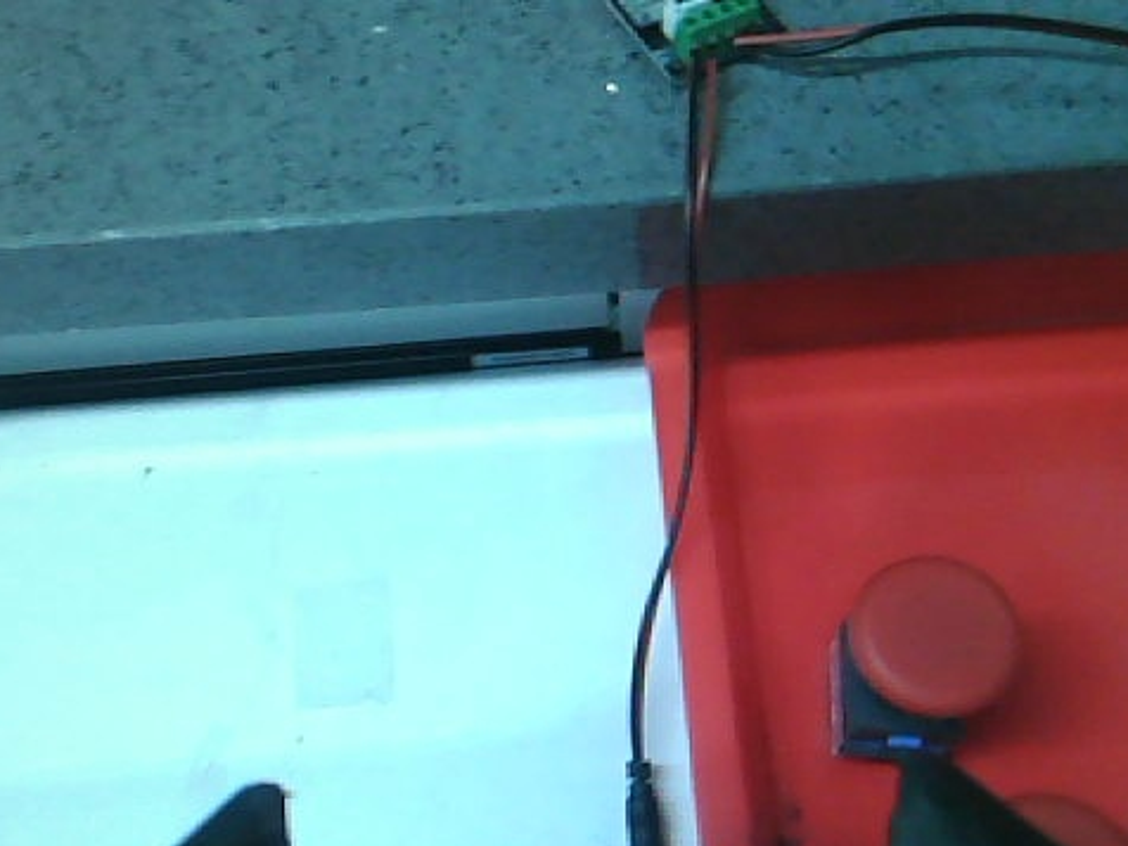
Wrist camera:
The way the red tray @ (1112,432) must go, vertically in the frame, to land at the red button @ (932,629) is down.
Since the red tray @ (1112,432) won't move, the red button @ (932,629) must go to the right in the image to meet it.
